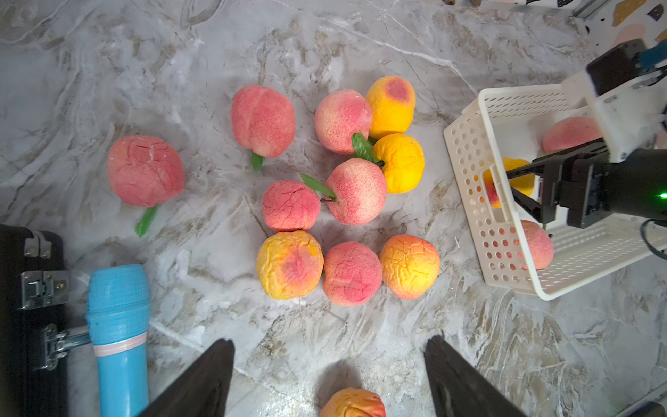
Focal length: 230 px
Question: If we want the gripper farther from the pink peach at [353, 268], do we nudge it right or left?
(1) right
(2) left
Answer: 2

Question: Measured directly from the gripper's fingertips, is the pink-red peach at [290, 202] at most 30 cm away?
(1) Yes
(2) No
Answer: 1

Question: On the screen, to get to the pink-red peach at [290, 202], which vertical direction does the pink peach at [353, 268] need to take?
(1) up
(2) down
Answer: 1

